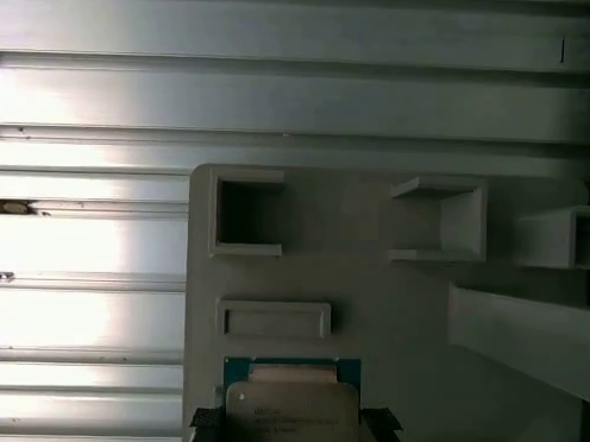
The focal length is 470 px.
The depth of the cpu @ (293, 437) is 6 inches.
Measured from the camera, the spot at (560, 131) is 11 inches away.
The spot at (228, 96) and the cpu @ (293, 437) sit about 7 inches from each other.
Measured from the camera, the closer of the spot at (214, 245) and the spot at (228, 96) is the spot at (214, 245).
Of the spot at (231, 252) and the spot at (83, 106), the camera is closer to the spot at (231, 252).
